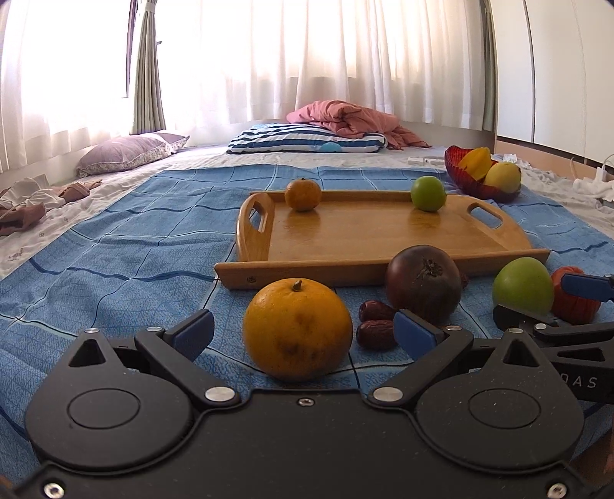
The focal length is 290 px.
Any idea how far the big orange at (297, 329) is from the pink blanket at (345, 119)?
It comes to 121 cm.
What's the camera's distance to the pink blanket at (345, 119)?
The depth is 119 cm.
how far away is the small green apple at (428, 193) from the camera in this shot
Maybe 42 cm.
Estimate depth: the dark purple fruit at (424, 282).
Roughly 20 cm.
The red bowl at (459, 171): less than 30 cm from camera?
No.
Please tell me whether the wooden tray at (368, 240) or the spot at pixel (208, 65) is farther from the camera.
It's the spot at pixel (208, 65).
